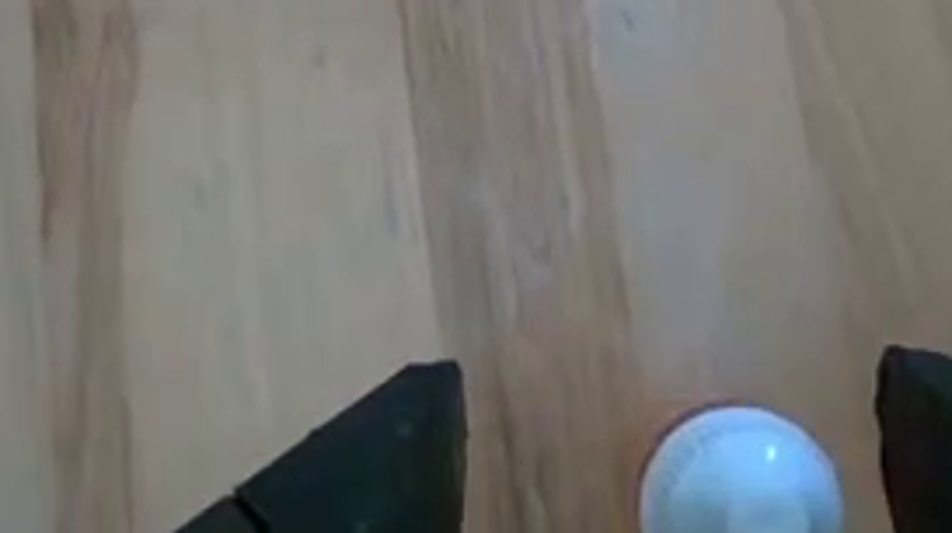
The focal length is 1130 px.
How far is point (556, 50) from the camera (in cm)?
14.2
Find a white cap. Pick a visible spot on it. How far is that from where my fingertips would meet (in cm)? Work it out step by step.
Where the fingertips would meet: at (665, 384), depth ~ 11.0 cm
White cap: at (744, 503), depth ~ 9.0 cm
Ahead = object depth - fingertip depth = 9.0 - 11.0 = -2.0 cm
Right of the fingertips ~ 0.5 cm
Down from the fingertips ~ 0.6 cm
Straight-line distance = sqrt(ahead**2 + right**2 + down**2) = sqrt((-2.0)**2 + 0.5**2 + 0.6**2) = 2.1 cm
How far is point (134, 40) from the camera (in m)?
0.146
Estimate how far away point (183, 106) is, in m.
0.143
